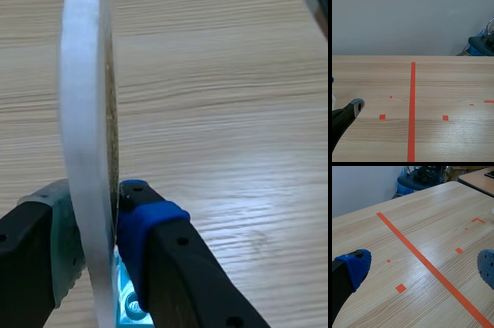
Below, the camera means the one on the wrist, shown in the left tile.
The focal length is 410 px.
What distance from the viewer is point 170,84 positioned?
12.12 inches

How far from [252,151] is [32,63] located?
0.597ft

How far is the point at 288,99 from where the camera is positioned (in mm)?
303

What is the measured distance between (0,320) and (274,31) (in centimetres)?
33.0

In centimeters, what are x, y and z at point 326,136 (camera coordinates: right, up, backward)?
(11.1, 1.9, -28.4)

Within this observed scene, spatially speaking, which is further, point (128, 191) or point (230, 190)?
point (230, 190)

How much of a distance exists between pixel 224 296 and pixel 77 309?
159 mm

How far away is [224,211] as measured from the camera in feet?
0.81

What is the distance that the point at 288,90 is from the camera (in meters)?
0.31

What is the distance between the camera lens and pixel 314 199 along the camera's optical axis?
25.5cm

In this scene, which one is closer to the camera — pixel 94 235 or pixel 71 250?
pixel 94 235

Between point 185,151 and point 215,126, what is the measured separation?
3.1 centimetres

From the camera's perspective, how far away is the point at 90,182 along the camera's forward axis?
0.08m

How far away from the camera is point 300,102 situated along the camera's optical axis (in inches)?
11.88

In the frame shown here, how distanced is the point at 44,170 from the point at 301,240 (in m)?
0.17

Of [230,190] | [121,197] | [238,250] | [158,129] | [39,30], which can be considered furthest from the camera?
[39,30]

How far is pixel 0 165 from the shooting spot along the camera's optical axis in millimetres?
260

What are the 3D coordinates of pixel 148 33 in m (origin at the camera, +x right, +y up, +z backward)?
(-0.014, 0.108, -0.341)

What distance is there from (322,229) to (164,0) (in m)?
0.24

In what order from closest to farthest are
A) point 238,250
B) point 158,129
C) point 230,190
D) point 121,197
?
point 121,197 → point 238,250 → point 230,190 → point 158,129

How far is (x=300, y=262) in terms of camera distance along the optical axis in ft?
0.76

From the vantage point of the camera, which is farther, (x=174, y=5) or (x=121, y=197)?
(x=174, y=5)

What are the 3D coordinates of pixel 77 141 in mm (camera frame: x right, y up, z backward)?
(-16, 4, -75)
